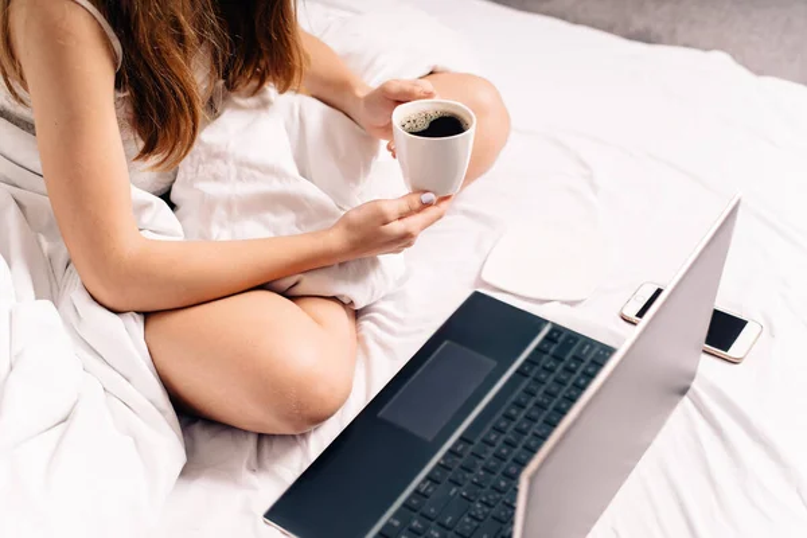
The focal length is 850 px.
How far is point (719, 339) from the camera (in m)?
1.062
